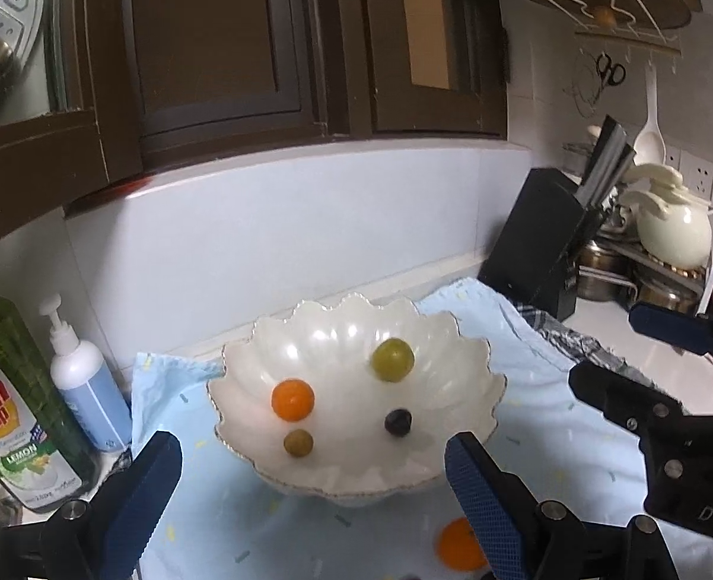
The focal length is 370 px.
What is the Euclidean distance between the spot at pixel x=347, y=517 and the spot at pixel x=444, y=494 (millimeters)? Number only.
89
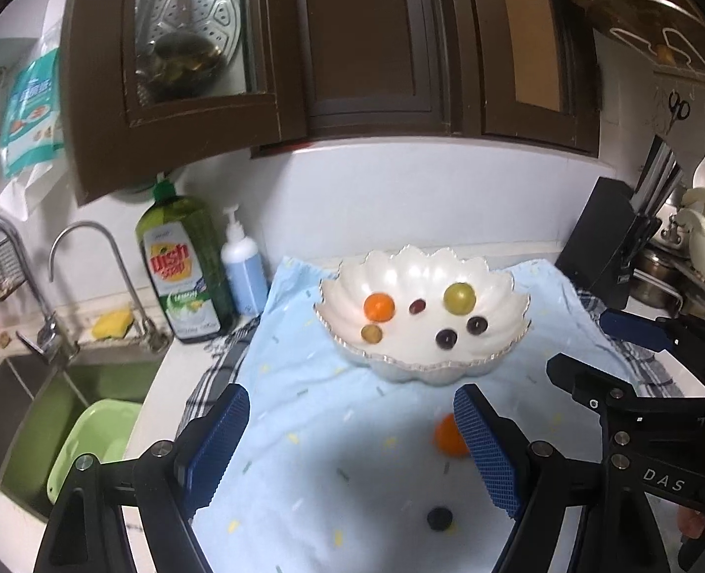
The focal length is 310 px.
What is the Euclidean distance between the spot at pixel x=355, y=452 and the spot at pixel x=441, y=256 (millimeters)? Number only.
344
